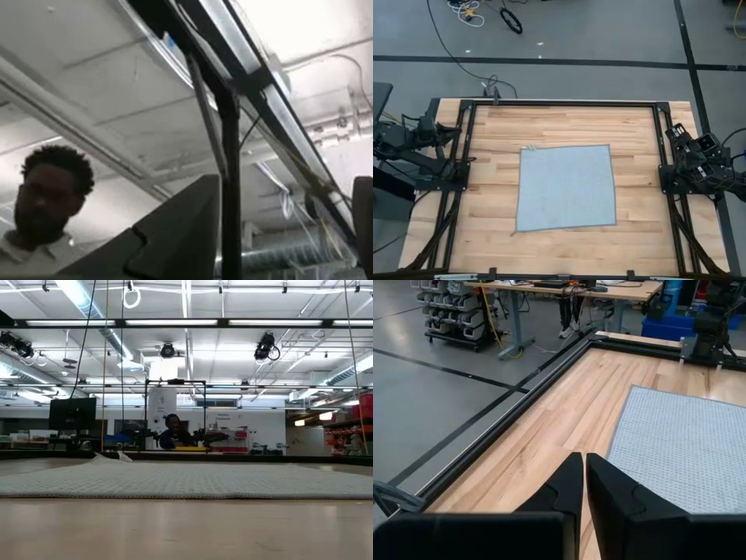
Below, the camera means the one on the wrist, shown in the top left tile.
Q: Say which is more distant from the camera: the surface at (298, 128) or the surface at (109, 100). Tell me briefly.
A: The surface at (109, 100), it's more distant.
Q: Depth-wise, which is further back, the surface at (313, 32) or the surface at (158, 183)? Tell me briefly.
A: The surface at (158, 183) is further.
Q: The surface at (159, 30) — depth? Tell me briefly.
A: Somewhere near 0.92 metres.
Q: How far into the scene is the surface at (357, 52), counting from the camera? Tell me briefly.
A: About 2.69 metres from the camera.
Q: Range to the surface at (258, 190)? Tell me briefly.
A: The surface at (258, 190) sits about 4.26 metres away.
